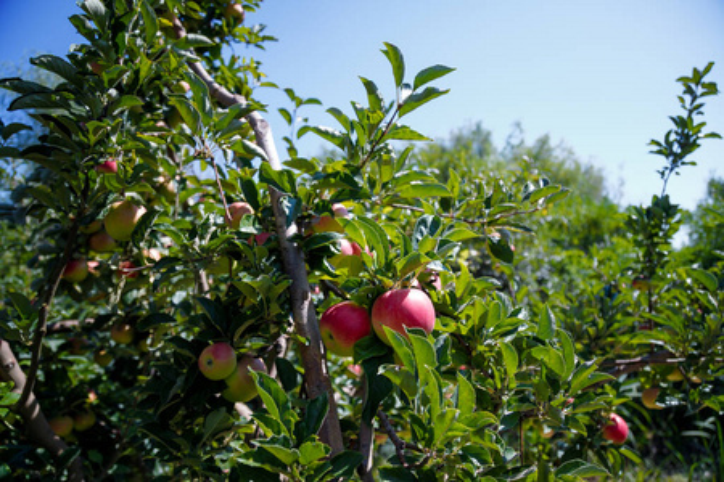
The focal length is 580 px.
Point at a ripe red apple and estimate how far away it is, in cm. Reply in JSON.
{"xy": [403, 312], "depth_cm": 64.9}
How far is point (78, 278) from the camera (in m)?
1.193
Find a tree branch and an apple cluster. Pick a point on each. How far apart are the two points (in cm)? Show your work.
Tree branch: at (292, 262), depth ≈ 79.6 cm
Apple cluster: at (230, 370), depth ≈ 78.0 cm
Gap in the image plane ≈ 16.6 cm
Depth gap = 79.6 - 78.0 = 1.6 cm
Total distance = √(gap in the image plane² + depth gap²) = √(16.6² + 1.6²) = 16.7 cm
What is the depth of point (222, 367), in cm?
76.8
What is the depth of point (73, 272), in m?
1.186
